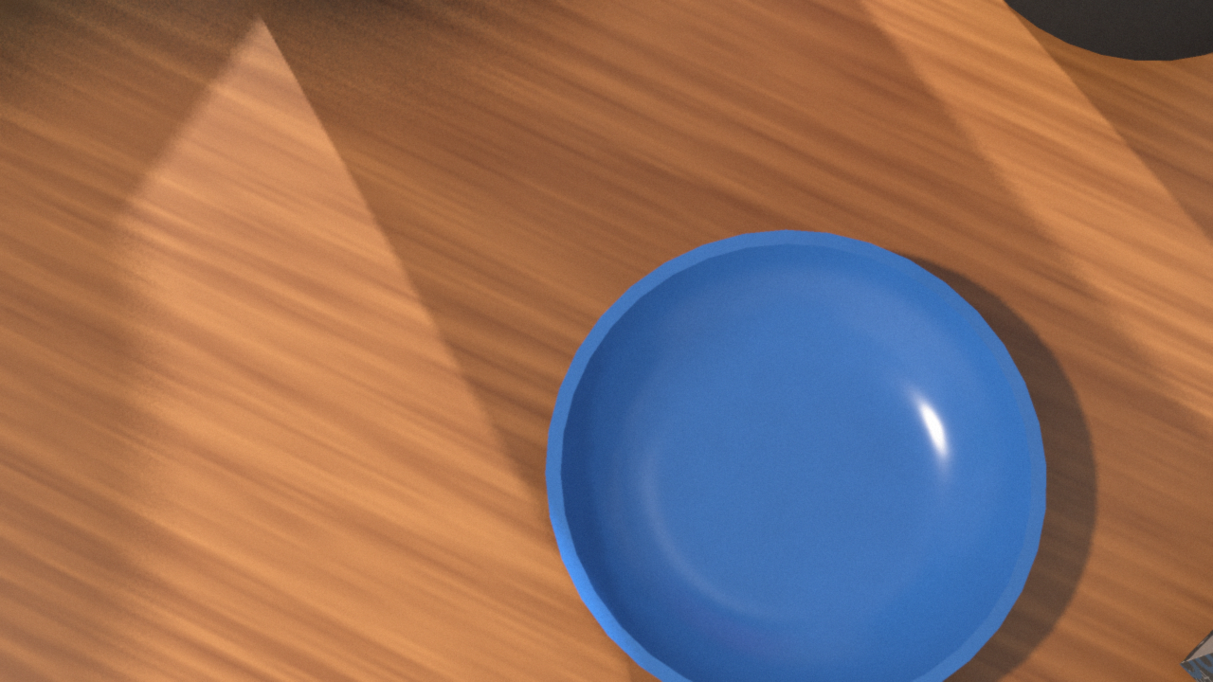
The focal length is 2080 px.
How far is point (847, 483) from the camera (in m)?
0.43
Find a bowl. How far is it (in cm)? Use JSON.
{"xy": [795, 467], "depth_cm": 42.9}
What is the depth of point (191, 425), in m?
0.43
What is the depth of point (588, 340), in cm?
41.8
